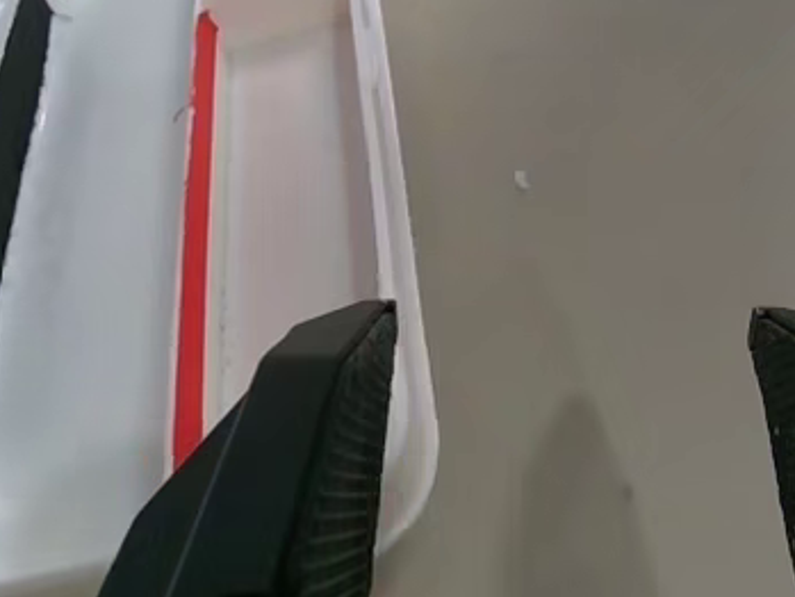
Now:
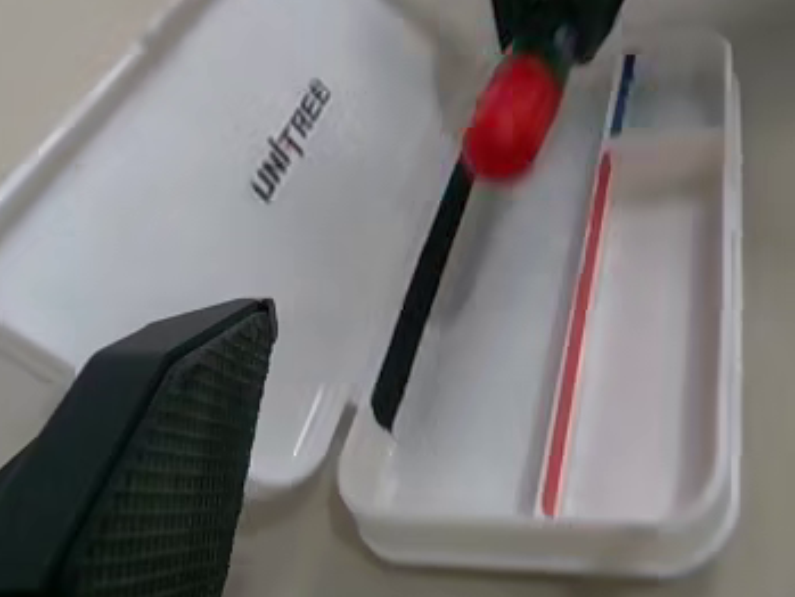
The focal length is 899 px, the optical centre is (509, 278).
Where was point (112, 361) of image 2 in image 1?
on the gripper
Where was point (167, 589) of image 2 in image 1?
on the gripper
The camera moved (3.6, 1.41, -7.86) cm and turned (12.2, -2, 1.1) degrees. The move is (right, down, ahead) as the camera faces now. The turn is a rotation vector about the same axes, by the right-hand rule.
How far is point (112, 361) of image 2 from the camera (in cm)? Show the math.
Match in image 1: it moves with the camera, so can't triangulate
Estimated depth ≈ 7.7 cm
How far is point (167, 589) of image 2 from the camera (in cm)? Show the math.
Match in image 1: it moves with the camera, so can't triangulate
Estimated depth ≈ 7.2 cm
